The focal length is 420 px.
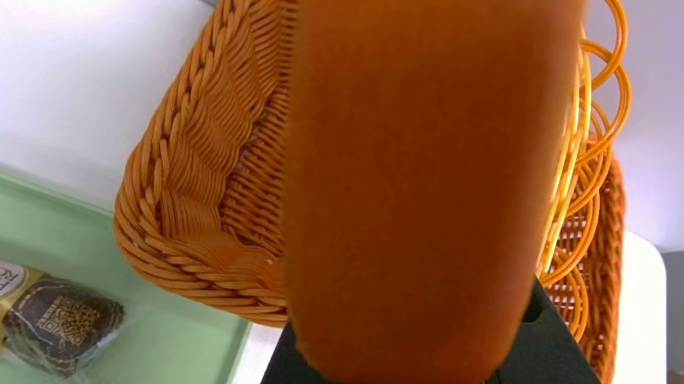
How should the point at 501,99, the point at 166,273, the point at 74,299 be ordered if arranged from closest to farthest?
the point at 501,99, the point at 166,273, the point at 74,299

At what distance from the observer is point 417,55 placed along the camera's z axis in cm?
4.3

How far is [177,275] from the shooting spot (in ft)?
0.57

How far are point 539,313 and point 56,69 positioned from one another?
0.30m

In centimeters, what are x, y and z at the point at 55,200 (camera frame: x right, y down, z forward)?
(-15.6, 0.5, 23.8)

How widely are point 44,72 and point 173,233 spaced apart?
0.15 metres

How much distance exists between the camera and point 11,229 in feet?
0.76

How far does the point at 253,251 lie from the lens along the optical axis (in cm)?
25.3

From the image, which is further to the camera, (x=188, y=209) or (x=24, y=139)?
(x=24, y=139)

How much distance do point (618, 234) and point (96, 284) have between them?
13.22 inches

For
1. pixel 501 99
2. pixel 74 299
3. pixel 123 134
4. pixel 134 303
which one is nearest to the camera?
pixel 501 99

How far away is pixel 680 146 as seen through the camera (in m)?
0.30

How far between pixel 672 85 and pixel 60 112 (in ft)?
1.24

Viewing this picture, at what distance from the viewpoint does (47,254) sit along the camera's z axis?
0.765 feet

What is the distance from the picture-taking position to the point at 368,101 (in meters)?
0.04

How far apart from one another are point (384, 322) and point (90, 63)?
0.29m

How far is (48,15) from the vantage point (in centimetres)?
27.3

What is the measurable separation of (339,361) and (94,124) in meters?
0.26

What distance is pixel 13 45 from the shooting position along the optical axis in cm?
26.0

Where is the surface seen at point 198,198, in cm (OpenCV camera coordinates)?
(-7.8, 0.4, 23.4)

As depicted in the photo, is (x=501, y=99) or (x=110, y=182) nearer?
(x=501, y=99)

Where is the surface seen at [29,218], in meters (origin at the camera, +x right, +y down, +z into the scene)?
(-0.168, 0.014, 0.235)

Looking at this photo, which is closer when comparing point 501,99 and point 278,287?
point 501,99
